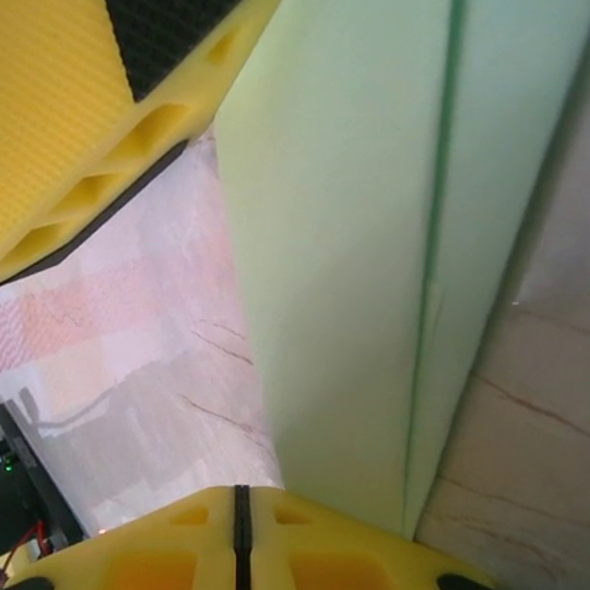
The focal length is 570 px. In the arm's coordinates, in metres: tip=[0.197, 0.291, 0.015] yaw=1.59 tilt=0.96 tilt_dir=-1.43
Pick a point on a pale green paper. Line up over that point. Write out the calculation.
Pale green paper: at (357, 243)
Where the gripper would land: (283, 492)
Gap right in the picture ≈ 0.011 m
Gap up in the picture ≈ 0.052 m
Picture right, in the arm's axes = (cos(yaw), sin(yaw)) = (cos(1.59), sin(1.59)) = (-0.019, 1.000)
Picture up, in the arm's axes = (-sin(yaw), cos(yaw)) = (-1.000, -0.019)
Move = gap right × picture right + gap up × picture up = 0.011 × (-0.019, 1.000) + 0.052 × (-1.000, -0.019) = (-0.052, 0.010) m
Goal = tip + move = (0.197, 0.291) + (-0.052, 0.010) = (0.145, 0.301) m
Length of the move = √((-0.052)² + 0.010²) = 0.053 m
Lined up already (within 0.02 m)? 0.053 ≥ 0.02, so no
